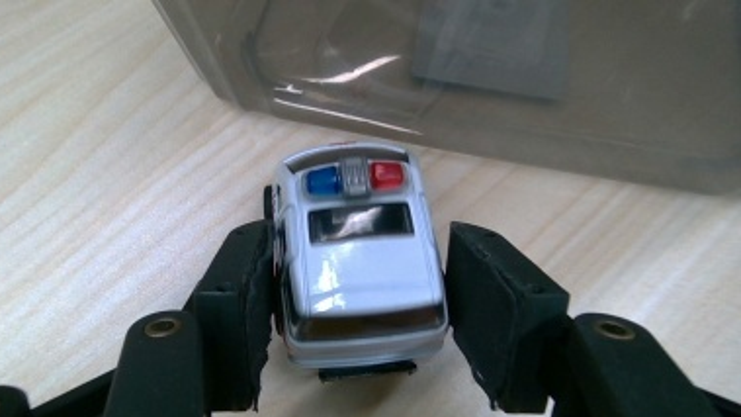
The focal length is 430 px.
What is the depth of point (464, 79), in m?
0.141
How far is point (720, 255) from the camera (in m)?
0.122
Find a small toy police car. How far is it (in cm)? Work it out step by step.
Position in the image: (356, 265)
Opposite edges: (344, 146), (368, 366)
Apparent span = sqrt((368 - 344)^2 + (366 - 146)^2) = 221 px
Physical span ≈ 4.8 cm
Distance from the camera = focal length * physical span / apparent span = 430 * 4.8 / 221 = 9.3 cm
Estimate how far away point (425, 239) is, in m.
0.089
